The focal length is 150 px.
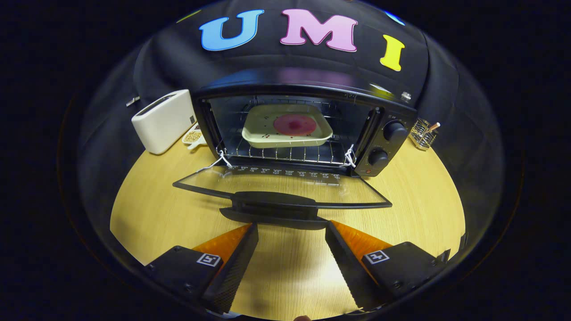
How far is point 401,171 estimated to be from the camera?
11.59 inches

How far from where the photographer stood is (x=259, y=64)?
511 mm

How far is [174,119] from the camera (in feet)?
1.070

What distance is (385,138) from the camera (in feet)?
0.631

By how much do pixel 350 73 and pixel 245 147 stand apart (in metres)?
0.666

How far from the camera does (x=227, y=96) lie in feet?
0.541

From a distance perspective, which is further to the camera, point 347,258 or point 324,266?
point 324,266

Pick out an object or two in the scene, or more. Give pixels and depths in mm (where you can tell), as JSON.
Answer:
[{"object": "white pop-up toaster", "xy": [164, 120]}, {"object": "wire rack", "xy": [285, 153]}, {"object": "wire holder", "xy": [423, 133]}, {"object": "black toaster oven", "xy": [383, 134], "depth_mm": 188}, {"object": "cream square tray", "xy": [263, 134], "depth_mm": 252}]

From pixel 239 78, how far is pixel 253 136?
121 mm

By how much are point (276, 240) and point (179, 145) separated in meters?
0.413

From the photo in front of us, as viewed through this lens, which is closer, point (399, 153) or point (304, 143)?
point (304, 143)

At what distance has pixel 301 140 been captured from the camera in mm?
240

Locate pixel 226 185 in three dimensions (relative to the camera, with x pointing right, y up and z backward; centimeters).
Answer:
(-12.2, -4.1, -26.0)

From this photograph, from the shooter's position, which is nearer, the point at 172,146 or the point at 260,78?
the point at 260,78

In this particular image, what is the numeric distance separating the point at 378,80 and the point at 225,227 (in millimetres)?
924

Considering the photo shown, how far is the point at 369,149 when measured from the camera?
219 mm

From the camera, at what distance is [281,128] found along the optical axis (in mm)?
264

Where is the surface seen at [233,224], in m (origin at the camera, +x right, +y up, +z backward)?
(-0.091, -0.107, -0.207)
